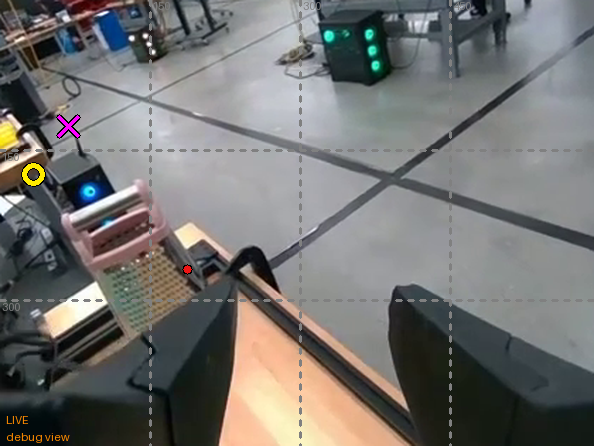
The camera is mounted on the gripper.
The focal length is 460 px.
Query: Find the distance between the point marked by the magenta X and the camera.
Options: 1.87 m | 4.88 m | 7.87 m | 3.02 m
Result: 4.88 m
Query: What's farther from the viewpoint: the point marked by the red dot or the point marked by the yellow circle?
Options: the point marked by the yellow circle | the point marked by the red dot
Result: the point marked by the yellow circle
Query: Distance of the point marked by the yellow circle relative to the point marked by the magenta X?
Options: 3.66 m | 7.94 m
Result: 3.66 m
